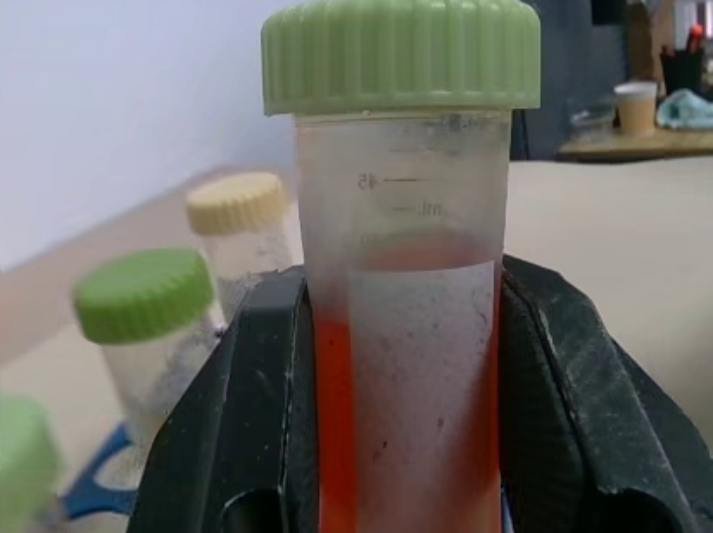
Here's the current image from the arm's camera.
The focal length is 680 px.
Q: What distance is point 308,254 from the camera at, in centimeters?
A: About 8.6 cm.
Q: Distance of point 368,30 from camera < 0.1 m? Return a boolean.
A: True
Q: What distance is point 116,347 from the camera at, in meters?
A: About 0.166 m.
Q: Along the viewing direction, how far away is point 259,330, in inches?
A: About 3.1 in.
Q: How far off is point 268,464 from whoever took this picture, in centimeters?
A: About 6.1 cm.
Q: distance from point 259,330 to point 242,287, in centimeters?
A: About 16.4 cm.
